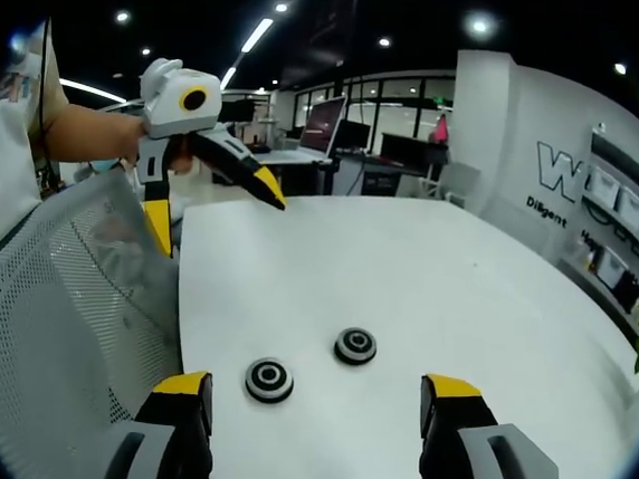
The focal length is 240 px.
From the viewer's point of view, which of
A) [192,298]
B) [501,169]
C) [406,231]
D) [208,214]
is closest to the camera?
[192,298]

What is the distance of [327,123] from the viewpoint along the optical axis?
30.13 inches

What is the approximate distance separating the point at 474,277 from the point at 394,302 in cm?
24.4

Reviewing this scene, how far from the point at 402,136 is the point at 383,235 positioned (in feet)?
9.86

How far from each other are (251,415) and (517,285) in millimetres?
611

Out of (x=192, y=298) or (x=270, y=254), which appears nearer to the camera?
(x=192, y=298)

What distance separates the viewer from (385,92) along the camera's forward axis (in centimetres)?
342.2

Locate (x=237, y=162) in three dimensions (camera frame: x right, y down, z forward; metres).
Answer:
(-0.077, -0.074, 0.206)

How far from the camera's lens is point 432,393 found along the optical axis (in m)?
0.08

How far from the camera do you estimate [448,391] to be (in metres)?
0.08

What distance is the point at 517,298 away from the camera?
36.7 centimetres

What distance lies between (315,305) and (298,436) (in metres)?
0.17

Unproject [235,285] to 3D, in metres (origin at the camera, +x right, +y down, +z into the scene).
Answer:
(-0.116, 0.062, 0.306)

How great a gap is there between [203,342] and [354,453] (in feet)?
0.61

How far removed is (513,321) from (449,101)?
3350mm

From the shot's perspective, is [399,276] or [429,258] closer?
[399,276]

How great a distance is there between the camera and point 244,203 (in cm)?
60.6

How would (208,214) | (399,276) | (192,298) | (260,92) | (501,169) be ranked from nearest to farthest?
1. (192,298)
2. (399,276)
3. (208,214)
4. (501,169)
5. (260,92)

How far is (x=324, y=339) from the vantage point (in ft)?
0.80

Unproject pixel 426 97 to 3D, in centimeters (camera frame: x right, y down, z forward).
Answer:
(158.3, -216.2, 281.0)

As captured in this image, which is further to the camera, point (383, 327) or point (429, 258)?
point (429, 258)

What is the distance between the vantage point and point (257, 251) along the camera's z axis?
0.39 meters

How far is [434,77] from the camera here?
2511mm
